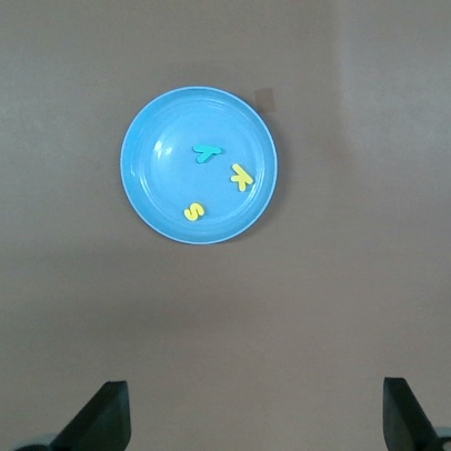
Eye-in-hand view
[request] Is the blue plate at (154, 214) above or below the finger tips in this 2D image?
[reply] above
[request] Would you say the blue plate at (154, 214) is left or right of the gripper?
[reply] left
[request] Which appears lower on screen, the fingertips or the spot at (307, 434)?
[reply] the spot at (307, 434)
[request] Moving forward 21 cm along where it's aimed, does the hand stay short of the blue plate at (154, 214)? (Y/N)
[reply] Y
